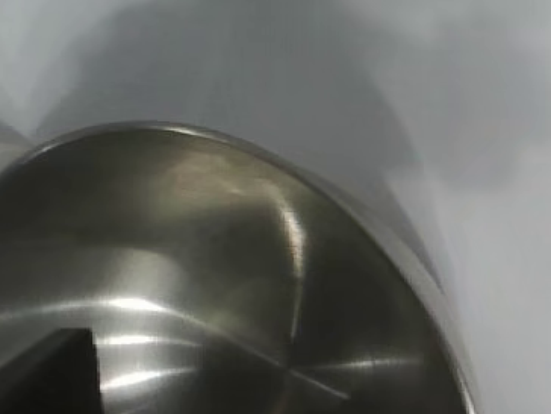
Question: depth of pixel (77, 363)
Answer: 11.8 centimetres

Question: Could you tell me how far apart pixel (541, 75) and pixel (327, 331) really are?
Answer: 12.0 centimetres

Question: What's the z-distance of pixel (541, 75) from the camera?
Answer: 26.4 centimetres

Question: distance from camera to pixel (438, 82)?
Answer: 27.9 centimetres

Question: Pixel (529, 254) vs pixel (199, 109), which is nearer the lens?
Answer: pixel (529, 254)

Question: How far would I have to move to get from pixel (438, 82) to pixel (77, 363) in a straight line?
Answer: 19.6 centimetres

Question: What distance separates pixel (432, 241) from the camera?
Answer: 28.3 centimetres

